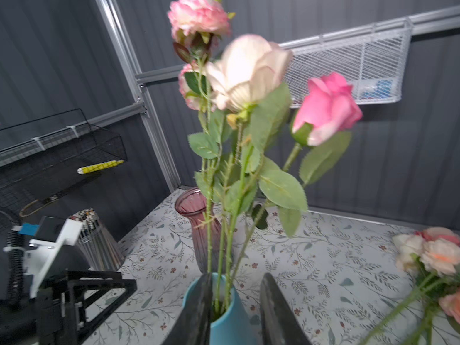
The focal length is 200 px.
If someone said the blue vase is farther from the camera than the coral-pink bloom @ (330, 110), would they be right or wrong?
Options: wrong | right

right

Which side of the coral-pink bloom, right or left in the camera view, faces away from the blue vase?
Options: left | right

right

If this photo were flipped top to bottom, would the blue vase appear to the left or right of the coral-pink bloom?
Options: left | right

left

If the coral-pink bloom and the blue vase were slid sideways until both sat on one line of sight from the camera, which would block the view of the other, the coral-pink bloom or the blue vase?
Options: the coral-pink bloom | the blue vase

the coral-pink bloom

